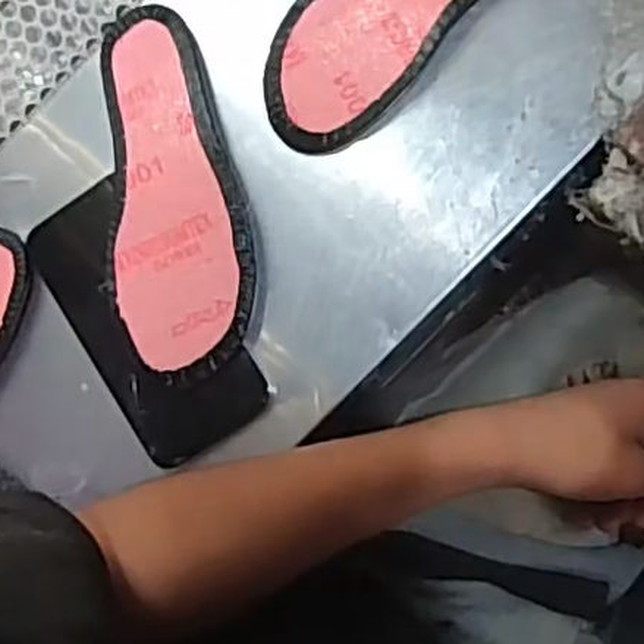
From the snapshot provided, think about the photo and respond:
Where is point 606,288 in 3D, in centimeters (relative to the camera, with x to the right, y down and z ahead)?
(17.2, -2.1, 54.9)

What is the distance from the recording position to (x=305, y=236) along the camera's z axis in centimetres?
51.3

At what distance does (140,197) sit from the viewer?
50.2 cm

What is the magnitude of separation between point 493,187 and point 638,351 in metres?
0.134

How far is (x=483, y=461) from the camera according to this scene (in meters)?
0.464

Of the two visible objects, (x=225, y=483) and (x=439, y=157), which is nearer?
(x=225, y=483)

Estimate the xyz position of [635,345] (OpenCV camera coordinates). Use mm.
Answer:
(183, 13, 530)

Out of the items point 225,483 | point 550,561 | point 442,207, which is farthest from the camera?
point 550,561

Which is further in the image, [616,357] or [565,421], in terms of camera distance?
[616,357]

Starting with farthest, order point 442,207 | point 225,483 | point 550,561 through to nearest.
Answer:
point 550,561
point 442,207
point 225,483

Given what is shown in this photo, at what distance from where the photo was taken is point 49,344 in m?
0.524

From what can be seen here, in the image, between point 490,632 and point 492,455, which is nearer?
point 492,455

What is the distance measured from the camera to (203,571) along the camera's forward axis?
1.392 feet

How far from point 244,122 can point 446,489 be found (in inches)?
9.09

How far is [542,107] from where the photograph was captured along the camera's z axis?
1.612 feet

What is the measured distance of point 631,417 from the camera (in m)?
0.487

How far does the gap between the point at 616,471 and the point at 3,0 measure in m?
0.478

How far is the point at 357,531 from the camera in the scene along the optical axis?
46.0 cm

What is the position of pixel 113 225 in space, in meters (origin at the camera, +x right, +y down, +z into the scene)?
(-0.114, -0.054, 0.502)

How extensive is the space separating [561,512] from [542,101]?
0.243 metres

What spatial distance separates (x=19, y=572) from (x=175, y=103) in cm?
29.3

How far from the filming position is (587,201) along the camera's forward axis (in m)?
0.478

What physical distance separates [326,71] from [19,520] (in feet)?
0.954
